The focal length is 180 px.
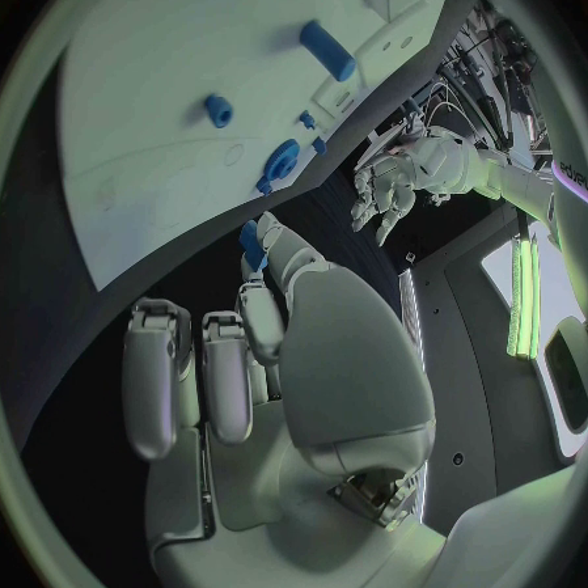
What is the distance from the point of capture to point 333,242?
1.583 m

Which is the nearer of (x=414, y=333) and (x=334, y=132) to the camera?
(x=334, y=132)

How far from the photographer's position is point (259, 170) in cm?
21.8

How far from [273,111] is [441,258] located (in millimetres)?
3300

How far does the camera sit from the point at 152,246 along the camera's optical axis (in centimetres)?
14.3

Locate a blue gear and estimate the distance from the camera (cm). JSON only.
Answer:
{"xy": [280, 163], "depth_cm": 21.5}

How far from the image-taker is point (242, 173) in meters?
0.190

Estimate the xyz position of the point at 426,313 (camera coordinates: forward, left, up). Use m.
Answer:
(1.954, -1.745, -0.205)

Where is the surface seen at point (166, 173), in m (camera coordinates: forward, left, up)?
(0.097, 0.092, 0.070)

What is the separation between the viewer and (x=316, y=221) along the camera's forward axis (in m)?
1.493

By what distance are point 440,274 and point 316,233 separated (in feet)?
7.056

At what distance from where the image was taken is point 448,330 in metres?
1.541

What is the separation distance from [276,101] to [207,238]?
0.706ft

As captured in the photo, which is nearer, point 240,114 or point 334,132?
point 240,114

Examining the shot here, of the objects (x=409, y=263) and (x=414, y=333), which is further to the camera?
(x=409, y=263)

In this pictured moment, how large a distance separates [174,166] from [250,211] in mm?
253

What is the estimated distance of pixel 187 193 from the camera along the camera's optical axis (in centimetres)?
13.6

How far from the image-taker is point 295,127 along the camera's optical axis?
0.187m
